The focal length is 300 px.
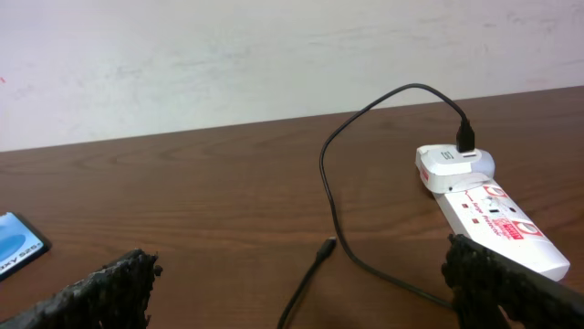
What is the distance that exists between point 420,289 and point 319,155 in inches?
10.14

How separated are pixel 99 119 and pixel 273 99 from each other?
395 millimetres

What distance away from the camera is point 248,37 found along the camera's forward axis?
1.779ft

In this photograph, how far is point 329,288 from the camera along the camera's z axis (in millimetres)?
272

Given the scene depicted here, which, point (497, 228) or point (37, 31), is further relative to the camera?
point (37, 31)

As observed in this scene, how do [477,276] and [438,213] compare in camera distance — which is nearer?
[477,276]

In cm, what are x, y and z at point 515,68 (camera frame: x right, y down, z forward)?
(41.2, -17.2, 53.5)

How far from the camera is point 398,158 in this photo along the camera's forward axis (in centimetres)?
43.3

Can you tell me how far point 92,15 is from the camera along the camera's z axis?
0.541m

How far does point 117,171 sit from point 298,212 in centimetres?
37.4

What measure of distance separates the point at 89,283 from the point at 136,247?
0.328m

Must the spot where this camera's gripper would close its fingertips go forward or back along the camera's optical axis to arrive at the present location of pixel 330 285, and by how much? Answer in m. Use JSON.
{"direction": "forward", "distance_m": 0.180}

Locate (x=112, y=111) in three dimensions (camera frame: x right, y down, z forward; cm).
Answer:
(-38.6, -11.2, 64.2)

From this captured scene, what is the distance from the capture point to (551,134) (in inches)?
16.49

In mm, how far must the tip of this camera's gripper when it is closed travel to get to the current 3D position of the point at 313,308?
189

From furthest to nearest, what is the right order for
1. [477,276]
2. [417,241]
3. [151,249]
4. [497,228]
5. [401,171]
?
[401,171] > [151,249] > [417,241] > [497,228] > [477,276]

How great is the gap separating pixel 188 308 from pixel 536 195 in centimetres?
38.6

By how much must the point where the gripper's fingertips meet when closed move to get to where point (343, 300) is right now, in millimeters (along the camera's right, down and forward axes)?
(48, 86, 165)

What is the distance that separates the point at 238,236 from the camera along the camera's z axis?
13.78 inches

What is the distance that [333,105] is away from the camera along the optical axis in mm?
598

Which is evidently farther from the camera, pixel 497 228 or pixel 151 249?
pixel 151 249

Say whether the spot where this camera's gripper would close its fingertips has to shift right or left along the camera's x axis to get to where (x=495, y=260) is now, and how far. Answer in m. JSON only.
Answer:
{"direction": "right", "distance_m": 0.054}

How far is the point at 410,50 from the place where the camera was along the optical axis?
0.535m

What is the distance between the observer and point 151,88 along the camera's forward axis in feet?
1.987

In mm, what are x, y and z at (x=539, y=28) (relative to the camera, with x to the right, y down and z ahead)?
(427, -229, 501)

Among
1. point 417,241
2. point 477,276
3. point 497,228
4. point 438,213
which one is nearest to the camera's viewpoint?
point 477,276

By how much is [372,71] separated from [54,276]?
1.871 feet
